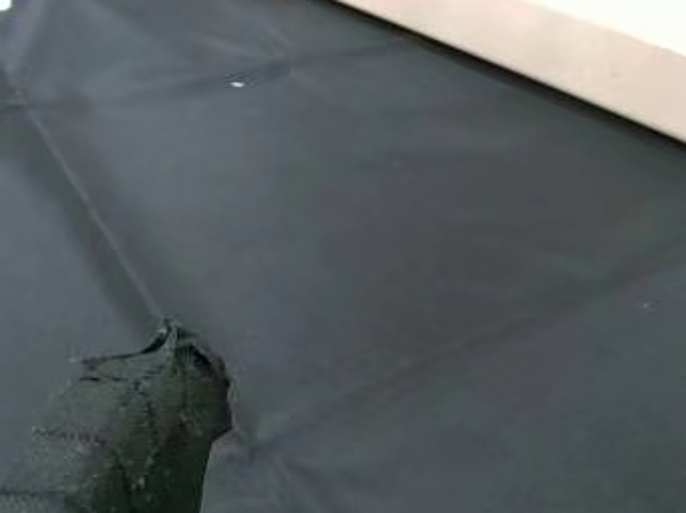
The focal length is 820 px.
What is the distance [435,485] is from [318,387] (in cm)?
4.4

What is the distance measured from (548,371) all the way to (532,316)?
0.076 feet

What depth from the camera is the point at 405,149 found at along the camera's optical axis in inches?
12.88

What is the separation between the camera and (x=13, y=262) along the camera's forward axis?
262mm

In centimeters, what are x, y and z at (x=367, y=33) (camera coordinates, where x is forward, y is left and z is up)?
(42.1, -1.3, 11.3)

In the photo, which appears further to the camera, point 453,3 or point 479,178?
point 453,3

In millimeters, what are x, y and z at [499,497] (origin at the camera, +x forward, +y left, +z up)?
(193, -38, -58)

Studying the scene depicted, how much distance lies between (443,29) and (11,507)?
1.206 feet

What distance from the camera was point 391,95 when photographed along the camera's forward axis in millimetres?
366

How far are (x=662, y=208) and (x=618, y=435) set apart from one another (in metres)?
0.12

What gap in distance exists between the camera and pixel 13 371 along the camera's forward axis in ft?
0.74

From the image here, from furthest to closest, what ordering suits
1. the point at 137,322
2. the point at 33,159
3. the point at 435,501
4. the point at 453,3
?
the point at 453,3 → the point at 33,159 → the point at 137,322 → the point at 435,501

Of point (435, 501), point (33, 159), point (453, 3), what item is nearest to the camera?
point (435, 501)

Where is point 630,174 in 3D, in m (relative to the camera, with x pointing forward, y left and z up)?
(0.320, -0.116, 0.033)

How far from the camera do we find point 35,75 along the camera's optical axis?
36.4 cm

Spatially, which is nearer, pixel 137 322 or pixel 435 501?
pixel 435 501

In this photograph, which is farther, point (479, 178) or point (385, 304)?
point (479, 178)

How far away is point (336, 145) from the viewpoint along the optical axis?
0.33 metres

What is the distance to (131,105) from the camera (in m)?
0.35

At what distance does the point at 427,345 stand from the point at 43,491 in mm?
174

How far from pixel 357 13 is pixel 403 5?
37 millimetres

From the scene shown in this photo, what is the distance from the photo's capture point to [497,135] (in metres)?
0.34

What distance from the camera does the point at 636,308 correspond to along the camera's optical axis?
0.824 feet
